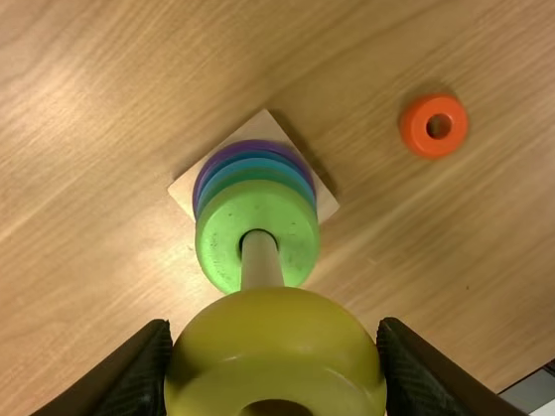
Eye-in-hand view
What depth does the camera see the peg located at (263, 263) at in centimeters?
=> ~13.3 cm.
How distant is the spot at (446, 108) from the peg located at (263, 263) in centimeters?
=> ~18.4 cm.
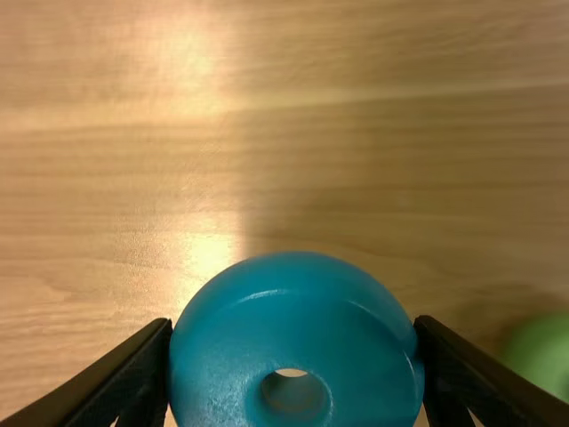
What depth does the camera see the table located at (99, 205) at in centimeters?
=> ~15.5 cm.
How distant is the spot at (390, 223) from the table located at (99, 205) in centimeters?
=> ~12.9 cm.
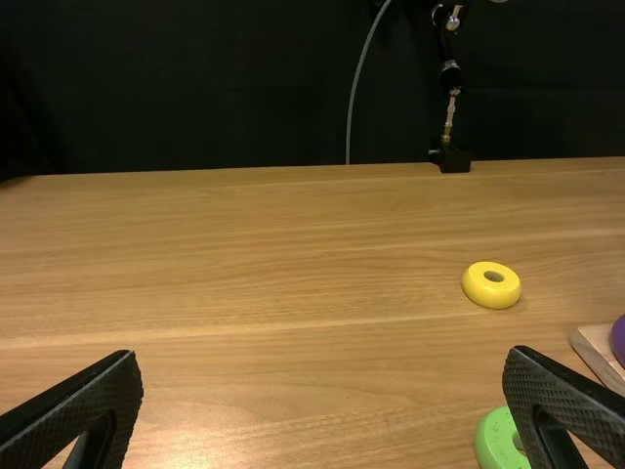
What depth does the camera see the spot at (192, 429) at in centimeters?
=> ~23.3 cm.
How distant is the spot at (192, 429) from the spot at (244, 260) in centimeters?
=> ~18.1 cm.
